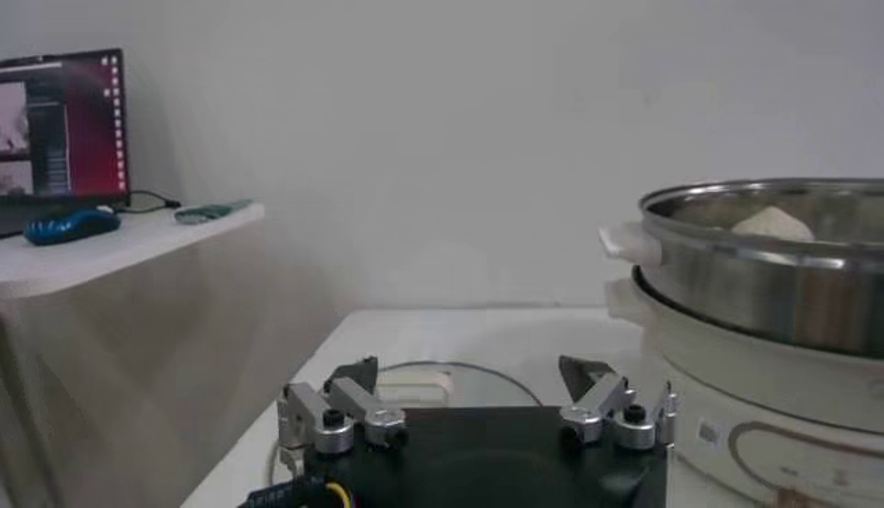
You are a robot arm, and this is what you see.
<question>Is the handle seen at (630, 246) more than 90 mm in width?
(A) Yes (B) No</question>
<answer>(B) No</answer>
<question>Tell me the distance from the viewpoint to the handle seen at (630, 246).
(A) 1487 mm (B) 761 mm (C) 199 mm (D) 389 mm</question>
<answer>(D) 389 mm</answer>
